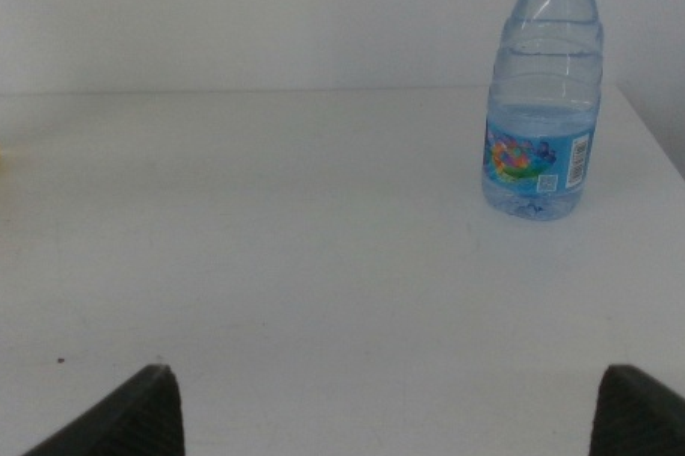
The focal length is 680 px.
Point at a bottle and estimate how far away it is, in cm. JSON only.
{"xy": [546, 84], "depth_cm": 38.8}
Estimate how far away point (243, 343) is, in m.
0.353
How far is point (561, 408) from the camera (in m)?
0.313
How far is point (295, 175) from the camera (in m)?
0.493
